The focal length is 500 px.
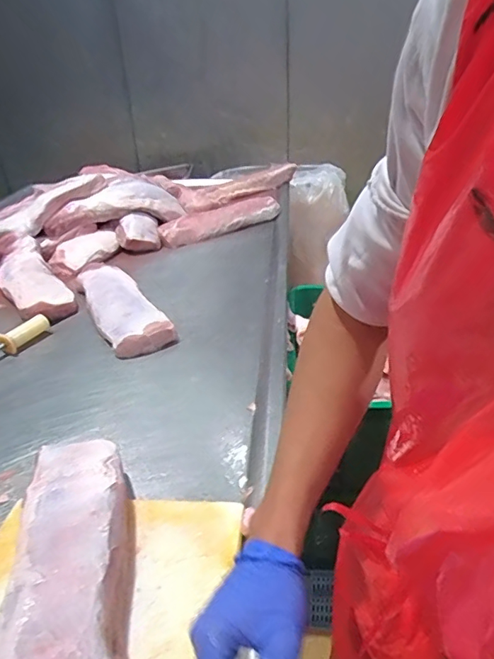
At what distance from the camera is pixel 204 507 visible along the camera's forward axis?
62.8 cm

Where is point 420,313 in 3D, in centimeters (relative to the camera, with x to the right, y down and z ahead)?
(9.5, -0.9, 27.4)

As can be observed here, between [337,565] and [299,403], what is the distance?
239 millimetres

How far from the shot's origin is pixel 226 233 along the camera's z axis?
1.631 meters

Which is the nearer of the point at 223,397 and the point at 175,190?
the point at 223,397

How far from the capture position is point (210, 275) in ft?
4.430

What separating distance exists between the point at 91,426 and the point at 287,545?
1.691 feet

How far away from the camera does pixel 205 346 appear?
1026 mm

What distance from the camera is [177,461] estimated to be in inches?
29.22

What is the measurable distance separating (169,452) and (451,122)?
0.630 meters

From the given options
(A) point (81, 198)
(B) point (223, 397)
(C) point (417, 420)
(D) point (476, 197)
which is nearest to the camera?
(D) point (476, 197)

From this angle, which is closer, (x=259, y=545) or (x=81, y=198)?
(x=259, y=545)

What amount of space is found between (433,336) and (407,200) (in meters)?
0.133

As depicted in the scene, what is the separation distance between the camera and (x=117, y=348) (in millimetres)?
1004

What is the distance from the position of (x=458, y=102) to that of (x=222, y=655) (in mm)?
379

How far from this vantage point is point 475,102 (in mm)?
231

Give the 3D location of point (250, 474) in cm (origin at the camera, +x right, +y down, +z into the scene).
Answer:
(0.4, 20.1, 69.7)

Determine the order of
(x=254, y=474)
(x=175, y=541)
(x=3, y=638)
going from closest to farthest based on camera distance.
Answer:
(x=3, y=638), (x=175, y=541), (x=254, y=474)

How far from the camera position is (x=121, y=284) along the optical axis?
1234 millimetres

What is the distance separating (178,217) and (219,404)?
0.965 metres

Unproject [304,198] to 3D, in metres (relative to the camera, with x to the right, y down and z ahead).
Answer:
(0.262, -0.593, 2.282)

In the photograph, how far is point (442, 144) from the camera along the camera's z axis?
25.2 centimetres

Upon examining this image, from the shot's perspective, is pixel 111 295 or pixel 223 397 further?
pixel 111 295
